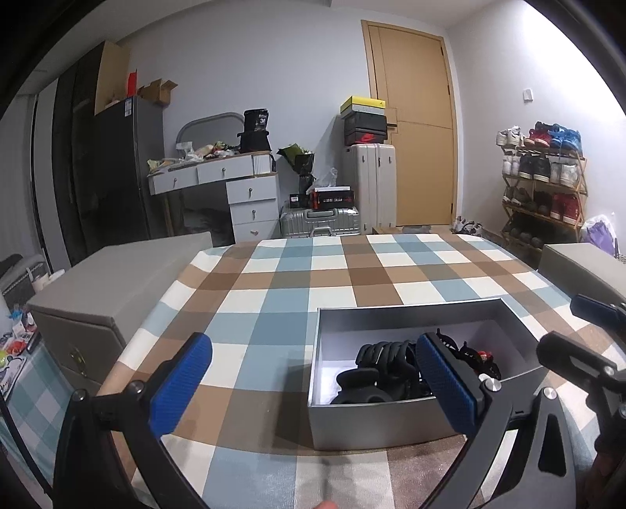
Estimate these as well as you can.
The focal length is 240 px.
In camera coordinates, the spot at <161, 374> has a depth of 0.2 ft.
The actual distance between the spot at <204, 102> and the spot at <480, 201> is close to 8.7 ft.
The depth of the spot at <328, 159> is 6.3 ft.
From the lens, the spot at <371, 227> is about 5.4 ft away.
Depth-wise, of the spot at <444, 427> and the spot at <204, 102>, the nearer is the spot at <444, 427>.
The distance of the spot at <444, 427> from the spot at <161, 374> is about 0.6 ft.
